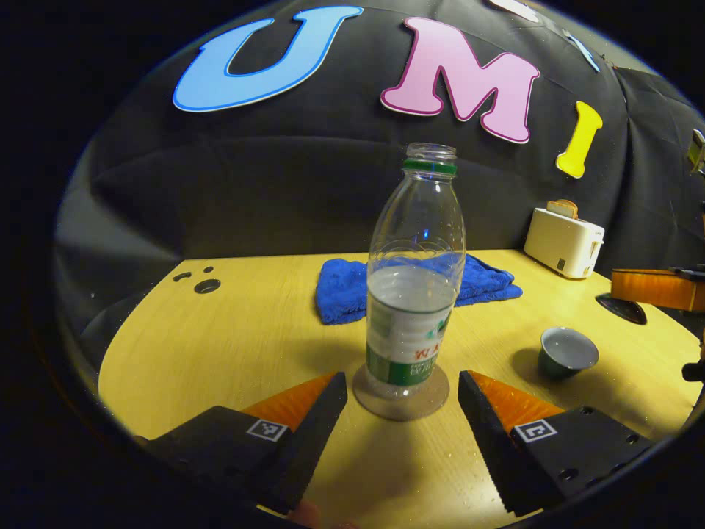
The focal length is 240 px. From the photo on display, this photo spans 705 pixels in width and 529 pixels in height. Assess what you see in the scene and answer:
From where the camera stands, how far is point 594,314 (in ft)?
0.90

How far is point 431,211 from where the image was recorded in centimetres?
11.9

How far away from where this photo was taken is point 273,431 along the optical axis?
70mm

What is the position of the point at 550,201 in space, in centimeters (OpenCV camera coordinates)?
(54.1, -21.1, 46.2)

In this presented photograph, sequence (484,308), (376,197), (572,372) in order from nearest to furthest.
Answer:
(572,372)
(484,308)
(376,197)

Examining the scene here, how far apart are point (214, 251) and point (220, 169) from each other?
0.641 feet

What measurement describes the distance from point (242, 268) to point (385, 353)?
386 millimetres

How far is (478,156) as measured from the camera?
0.39 m

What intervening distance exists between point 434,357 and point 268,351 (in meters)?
0.20

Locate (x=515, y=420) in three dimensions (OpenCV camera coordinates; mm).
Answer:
(70, 83, 65)

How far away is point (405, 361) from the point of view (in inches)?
6.28

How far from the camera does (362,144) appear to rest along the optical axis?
0.36 meters

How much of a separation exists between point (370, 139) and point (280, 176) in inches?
6.76

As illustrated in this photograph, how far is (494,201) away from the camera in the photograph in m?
0.47

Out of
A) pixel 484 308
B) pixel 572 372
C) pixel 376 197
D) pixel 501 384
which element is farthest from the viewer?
pixel 376 197

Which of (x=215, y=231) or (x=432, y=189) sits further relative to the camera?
(x=215, y=231)

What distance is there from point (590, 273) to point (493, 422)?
0.65m

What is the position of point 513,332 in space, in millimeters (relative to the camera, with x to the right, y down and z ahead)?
(237, 118, 278)

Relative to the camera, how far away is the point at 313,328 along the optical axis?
30.3cm

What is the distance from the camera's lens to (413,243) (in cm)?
12.3

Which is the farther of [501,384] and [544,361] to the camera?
[544,361]

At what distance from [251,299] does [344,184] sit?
10.86 inches
